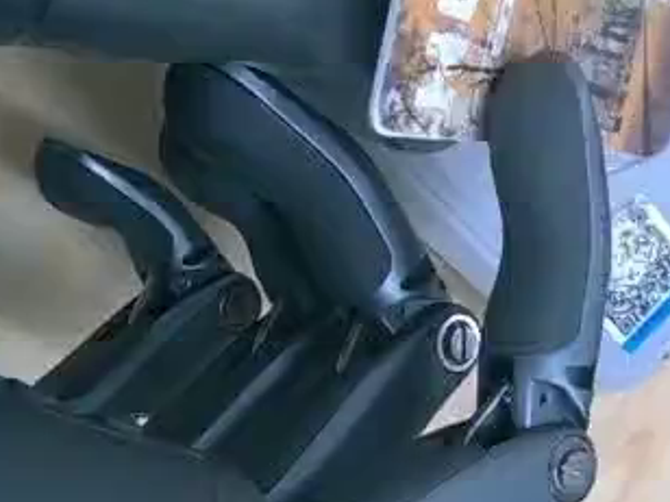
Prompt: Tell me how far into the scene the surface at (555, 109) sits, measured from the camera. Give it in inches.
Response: About 4.7in.

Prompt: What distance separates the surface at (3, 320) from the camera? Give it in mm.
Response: About 190mm.

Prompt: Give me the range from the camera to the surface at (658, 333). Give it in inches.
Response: About 7.1in.

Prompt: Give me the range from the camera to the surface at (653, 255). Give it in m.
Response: About 0.175m.

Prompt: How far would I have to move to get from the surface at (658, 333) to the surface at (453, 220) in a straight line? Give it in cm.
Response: About 4.9cm.

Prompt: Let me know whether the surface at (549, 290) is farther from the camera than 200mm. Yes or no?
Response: No.

